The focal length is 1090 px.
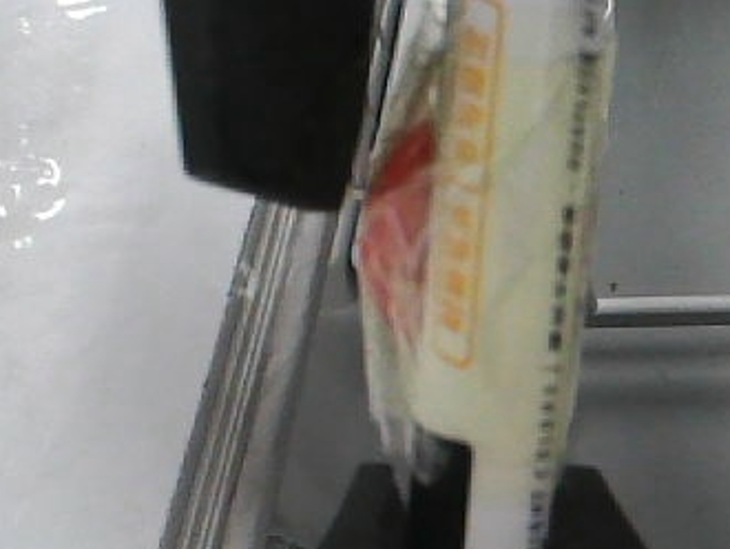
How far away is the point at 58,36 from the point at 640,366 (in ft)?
3.273

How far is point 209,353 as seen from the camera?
0.824 feet

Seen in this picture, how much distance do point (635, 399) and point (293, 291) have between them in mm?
955

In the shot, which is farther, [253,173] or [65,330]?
[65,330]

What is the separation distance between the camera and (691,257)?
1.243m

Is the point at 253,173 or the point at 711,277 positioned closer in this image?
the point at 253,173

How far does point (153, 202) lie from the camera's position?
25.9 cm

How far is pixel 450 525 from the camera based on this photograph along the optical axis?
0.092 m

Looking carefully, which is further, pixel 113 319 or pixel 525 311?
pixel 113 319

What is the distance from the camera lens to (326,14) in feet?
0.351

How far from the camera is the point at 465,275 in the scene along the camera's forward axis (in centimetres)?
9.4

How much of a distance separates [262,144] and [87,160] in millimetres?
153

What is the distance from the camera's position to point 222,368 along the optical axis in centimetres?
25.0

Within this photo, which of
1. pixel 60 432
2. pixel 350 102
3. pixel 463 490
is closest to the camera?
pixel 463 490

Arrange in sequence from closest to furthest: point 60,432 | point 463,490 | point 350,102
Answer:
point 463,490 → point 350,102 → point 60,432

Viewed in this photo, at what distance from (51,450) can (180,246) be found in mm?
55

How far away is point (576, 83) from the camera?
0.090 m

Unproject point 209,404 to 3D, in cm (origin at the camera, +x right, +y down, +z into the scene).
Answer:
(-3.4, 2.8, 24.6)

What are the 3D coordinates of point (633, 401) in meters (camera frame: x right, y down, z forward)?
(0.288, 0.137, 1.155)

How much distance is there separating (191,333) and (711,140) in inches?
47.17

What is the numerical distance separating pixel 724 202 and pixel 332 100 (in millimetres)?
1248

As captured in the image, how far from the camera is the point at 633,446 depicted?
1.127 m

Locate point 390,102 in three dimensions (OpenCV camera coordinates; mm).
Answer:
(3, -18, 111)
